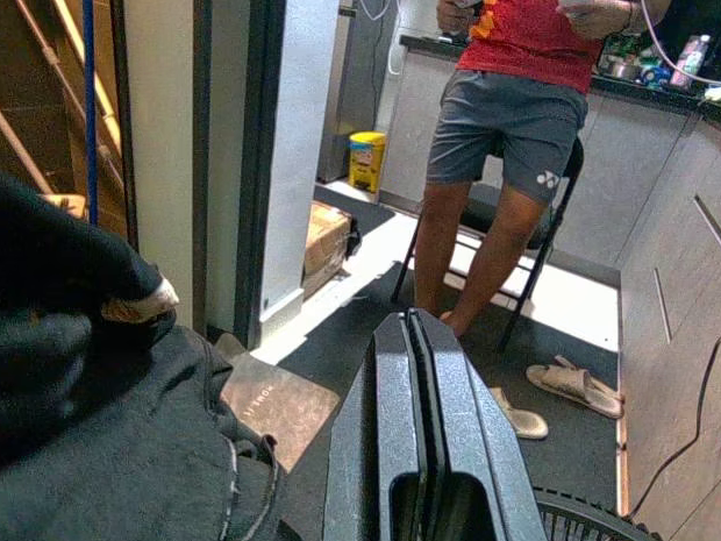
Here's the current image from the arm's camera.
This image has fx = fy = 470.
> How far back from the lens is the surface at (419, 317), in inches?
3.9 in.
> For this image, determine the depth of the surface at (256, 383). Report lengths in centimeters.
108.9 cm.
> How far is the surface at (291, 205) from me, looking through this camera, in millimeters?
1131 mm.
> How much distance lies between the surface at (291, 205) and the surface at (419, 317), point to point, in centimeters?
106.1 cm.
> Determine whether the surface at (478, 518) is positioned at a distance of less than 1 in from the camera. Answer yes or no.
No.
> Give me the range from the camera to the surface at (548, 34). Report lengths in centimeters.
99.8 cm.
